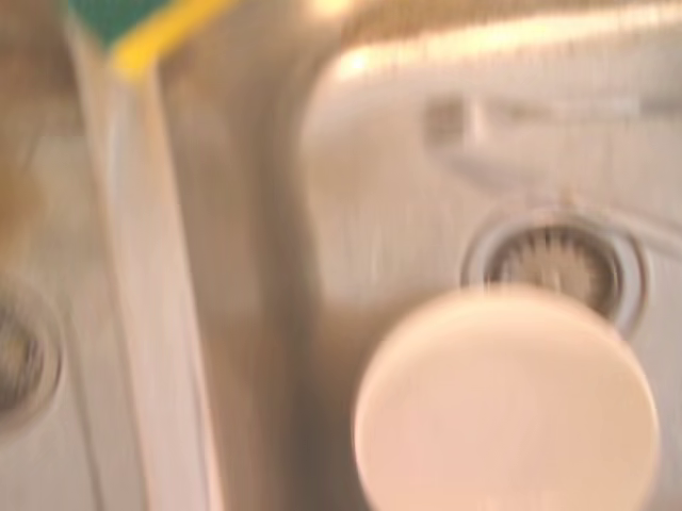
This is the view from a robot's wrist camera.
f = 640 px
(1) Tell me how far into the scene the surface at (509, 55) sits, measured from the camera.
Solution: Close to 429mm.
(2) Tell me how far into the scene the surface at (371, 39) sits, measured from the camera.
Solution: Close to 432mm.
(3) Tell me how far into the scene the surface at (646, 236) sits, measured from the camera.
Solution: Close to 431mm.
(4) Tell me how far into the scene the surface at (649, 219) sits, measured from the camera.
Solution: Close to 430mm.
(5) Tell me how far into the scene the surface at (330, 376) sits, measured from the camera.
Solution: Close to 444mm.
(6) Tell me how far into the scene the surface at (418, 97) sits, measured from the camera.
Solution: Close to 432mm.
